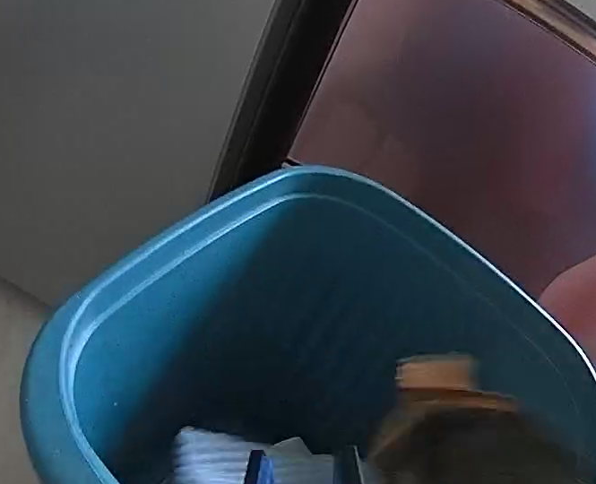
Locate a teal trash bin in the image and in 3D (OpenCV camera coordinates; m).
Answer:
(296,303), at (-0.001, 0.028, 0.256)

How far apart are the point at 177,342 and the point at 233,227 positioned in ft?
0.173

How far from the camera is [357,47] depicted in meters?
0.502

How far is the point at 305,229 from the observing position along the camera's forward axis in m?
0.239

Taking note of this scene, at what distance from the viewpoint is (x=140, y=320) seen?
0.588 ft

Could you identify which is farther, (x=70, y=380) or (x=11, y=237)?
(x=11, y=237)

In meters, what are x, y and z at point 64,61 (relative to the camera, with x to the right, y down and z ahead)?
(-0.226, -0.184, 0.489)

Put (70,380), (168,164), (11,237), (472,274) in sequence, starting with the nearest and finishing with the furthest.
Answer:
(70,380) → (472,274) → (168,164) → (11,237)

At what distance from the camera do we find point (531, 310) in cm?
20.9

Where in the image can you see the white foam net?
[225,468]

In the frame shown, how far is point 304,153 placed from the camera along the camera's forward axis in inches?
23.22

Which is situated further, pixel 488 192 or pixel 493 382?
pixel 488 192

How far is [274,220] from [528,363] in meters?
0.122

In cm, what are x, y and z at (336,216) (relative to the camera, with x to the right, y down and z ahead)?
(1.6, -1.1, 23.2)

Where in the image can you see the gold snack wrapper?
(465, 458)

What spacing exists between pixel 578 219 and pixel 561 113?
11.6cm

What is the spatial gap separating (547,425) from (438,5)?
0.377m

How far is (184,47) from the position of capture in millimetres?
452

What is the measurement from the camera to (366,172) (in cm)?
57.8

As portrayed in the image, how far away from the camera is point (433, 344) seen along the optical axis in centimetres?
23.3
